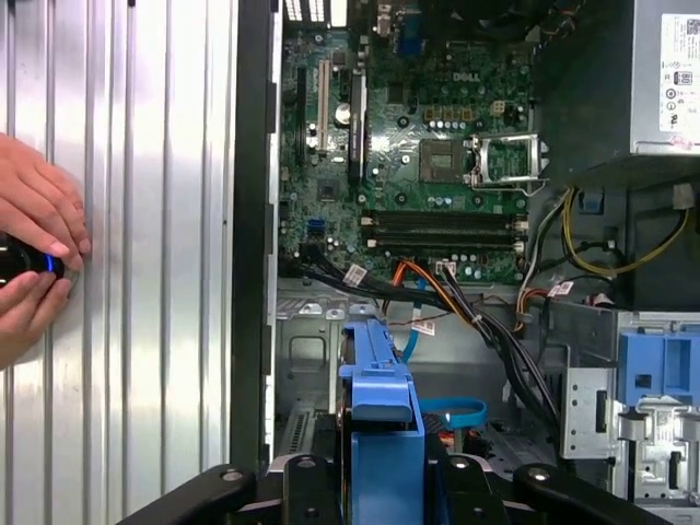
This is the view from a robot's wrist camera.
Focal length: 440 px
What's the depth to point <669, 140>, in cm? Its depth is about 28.7 cm.
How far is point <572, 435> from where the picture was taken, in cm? Close to 28.5 cm.
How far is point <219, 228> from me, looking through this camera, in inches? Maybe 17.4 in.
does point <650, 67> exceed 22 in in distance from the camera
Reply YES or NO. NO
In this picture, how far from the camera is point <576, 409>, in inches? The camera is 11.2 in from point <576, 409>.
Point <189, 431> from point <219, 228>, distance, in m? approx 0.211 m
